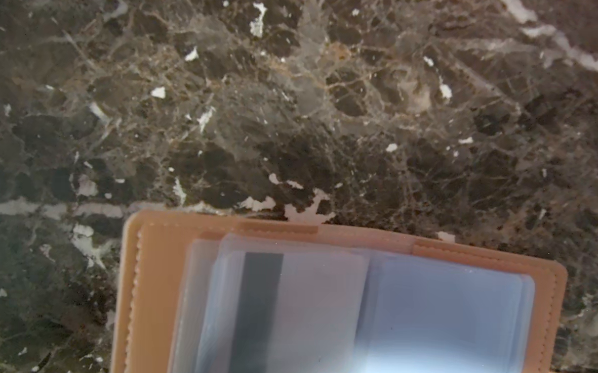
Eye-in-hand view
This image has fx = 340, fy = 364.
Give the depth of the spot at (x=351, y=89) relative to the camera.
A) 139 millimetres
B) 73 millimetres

A

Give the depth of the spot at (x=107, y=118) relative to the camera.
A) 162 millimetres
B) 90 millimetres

A

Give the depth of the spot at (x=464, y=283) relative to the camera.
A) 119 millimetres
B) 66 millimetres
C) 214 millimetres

A

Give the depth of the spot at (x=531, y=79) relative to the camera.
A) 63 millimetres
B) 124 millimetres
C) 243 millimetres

B

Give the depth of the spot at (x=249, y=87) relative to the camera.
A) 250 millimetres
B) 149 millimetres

B

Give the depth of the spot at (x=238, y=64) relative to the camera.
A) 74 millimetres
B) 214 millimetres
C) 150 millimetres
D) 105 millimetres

C

